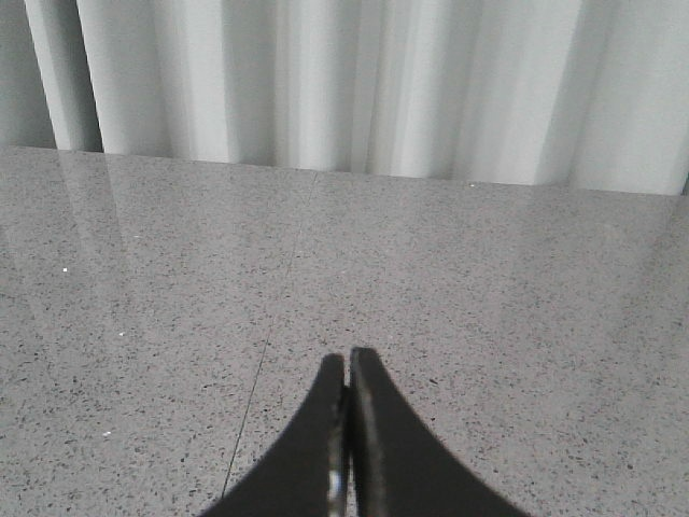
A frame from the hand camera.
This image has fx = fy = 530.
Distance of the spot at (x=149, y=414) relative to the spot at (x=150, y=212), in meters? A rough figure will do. 0.28 m
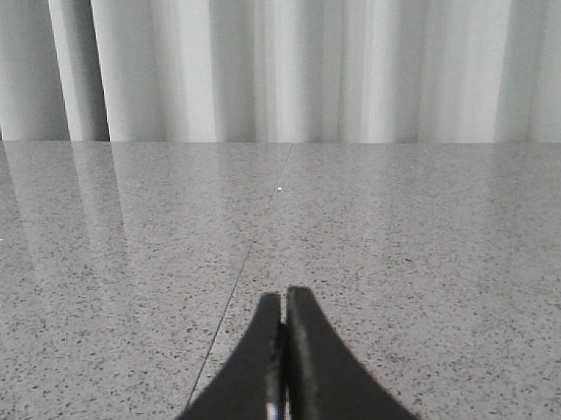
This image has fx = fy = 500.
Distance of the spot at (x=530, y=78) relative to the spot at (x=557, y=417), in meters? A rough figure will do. 0.57 m
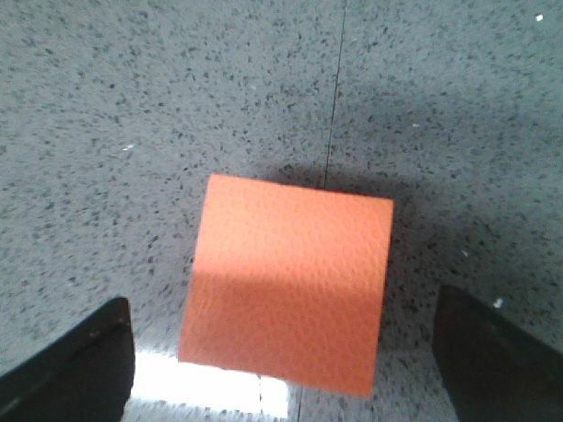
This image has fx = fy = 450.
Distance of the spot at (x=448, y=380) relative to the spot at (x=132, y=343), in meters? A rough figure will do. 0.08 m
